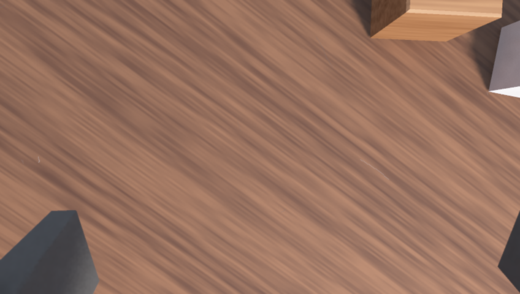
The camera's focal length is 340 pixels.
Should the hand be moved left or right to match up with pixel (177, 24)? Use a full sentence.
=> Measured against the claw, pixel (177, 24) lies left.
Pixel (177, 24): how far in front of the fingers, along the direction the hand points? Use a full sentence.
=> The axial distance from the jaws to pixel (177, 24) is 18.2 cm.
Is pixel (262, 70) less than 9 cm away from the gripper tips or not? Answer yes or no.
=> no
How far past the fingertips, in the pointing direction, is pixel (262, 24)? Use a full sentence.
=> The forward offset of pixel (262, 24) from the gripper's fingertips along the approach axis is 18.4 cm.
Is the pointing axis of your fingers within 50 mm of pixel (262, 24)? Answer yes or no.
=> yes
